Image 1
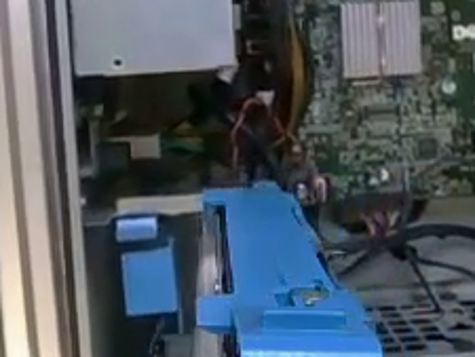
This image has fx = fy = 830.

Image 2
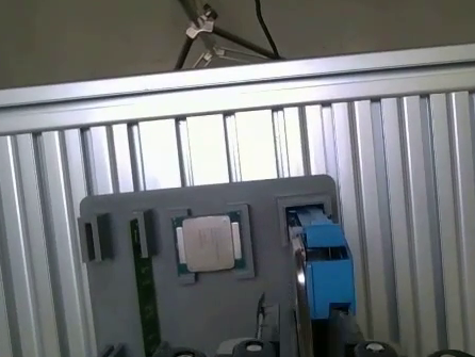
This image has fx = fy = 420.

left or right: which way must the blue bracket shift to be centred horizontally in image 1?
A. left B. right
B. right

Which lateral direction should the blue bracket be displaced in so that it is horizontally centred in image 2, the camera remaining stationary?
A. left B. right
A. left

